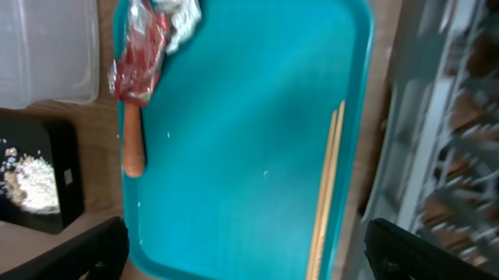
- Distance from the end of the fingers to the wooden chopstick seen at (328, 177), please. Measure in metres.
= 0.225
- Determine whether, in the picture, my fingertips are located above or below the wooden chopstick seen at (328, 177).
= below
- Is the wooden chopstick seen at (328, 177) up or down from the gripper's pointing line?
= down
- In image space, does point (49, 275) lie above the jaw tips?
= no
